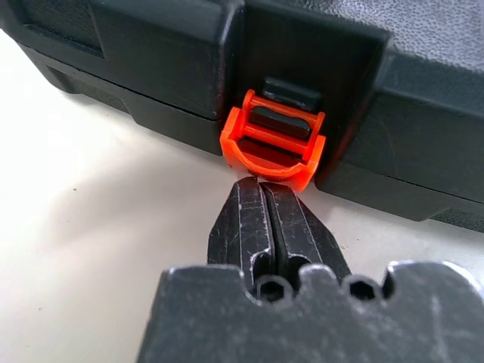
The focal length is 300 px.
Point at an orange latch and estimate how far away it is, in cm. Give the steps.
Pixel: (273, 155)
Edges: (226, 121), (321, 156)
Size in the image = √((321 - 226)² + (156 - 121)²) = 101 px
True size ≈ 2.9 cm
Depth = focal length · true size / size in the image = 300 · 2.9 / 101 = 8.6 cm
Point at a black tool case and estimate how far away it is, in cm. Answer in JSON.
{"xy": [394, 68], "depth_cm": 6.4}
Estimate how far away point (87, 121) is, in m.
0.13
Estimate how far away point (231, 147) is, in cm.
8.7
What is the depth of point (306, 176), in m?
0.09
